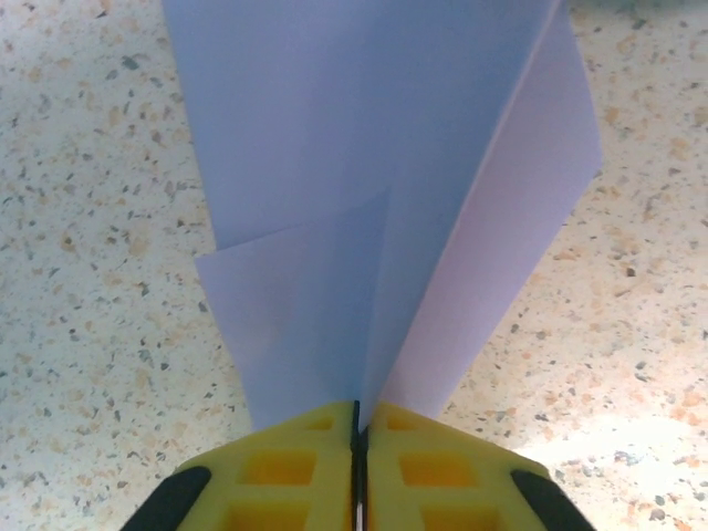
camera-to-surface at (684, 246) distance (centimeters):
10.1
the surface at (501, 360) range from camera (centimeters):
10.5
the surface at (371, 330) observed depth (centimeters):
10.7
Euclidean the surface at (501, 360)–the surface at (371, 330) (centimeters):
3.3
depth at the surface at (50, 75) (centimeters):
11.8
